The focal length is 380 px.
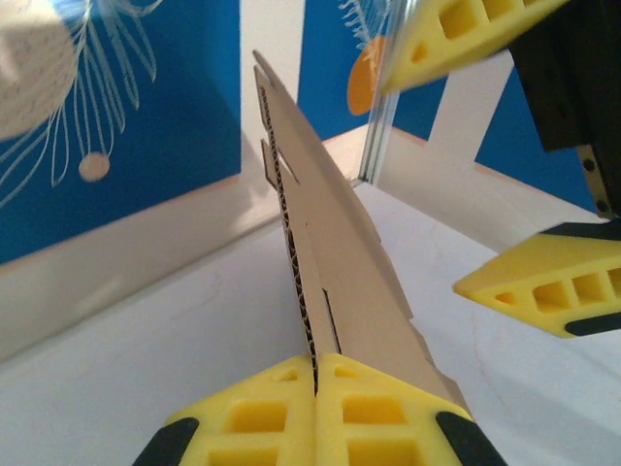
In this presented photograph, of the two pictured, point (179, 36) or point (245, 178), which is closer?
point (179, 36)

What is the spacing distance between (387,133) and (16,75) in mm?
718

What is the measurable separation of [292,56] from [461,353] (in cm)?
53.1

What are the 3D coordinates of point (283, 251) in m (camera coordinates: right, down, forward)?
(-0.050, 0.036, 0.702)

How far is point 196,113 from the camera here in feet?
1.754

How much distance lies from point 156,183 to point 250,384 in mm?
521

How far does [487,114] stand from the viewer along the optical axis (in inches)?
29.09

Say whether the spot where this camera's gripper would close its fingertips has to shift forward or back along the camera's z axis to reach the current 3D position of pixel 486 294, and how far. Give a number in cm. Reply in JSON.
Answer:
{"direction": "forward", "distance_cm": 4.2}

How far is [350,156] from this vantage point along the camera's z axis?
908 millimetres

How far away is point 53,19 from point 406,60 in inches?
15.65

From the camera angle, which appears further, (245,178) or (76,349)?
(245,178)

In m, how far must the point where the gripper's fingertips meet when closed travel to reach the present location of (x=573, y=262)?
0.098

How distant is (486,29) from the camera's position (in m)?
0.121

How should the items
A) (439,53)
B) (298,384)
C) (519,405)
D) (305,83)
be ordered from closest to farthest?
(298,384)
(439,53)
(519,405)
(305,83)

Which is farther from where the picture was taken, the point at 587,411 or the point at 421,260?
the point at 421,260

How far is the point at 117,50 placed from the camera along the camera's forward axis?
0.420 m

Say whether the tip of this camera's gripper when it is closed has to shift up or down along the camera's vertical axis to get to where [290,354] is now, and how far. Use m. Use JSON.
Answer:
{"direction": "down", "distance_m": 0.136}

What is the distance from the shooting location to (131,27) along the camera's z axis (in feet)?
1.376

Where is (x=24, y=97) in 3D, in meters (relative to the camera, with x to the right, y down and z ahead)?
(-0.287, -0.135, 0.379)

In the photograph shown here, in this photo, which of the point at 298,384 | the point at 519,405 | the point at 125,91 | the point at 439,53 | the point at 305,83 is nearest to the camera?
the point at 298,384

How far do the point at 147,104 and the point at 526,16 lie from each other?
457 millimetres

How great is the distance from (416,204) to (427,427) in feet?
2.975

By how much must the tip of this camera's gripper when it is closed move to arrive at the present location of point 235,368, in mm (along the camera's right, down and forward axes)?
(-103, 147, 416)

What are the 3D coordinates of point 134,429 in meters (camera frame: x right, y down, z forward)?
(-0.204, 0.227, 0.436)

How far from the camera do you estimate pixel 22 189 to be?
16.47 inches

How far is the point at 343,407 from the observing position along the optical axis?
69 millimetres

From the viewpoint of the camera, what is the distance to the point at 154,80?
1.534 ft
